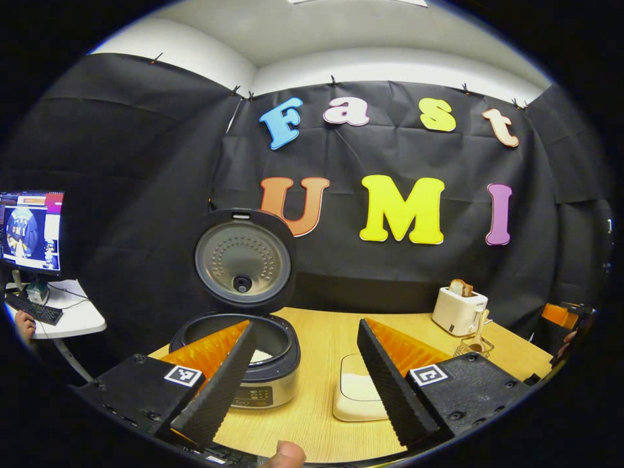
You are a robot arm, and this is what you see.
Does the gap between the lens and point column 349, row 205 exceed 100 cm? no
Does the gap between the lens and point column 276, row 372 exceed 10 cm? yes
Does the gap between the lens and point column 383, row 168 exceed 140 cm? no
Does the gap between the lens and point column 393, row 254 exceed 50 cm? yes
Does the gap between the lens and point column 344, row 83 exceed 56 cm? yes
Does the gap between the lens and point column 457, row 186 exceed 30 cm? yes
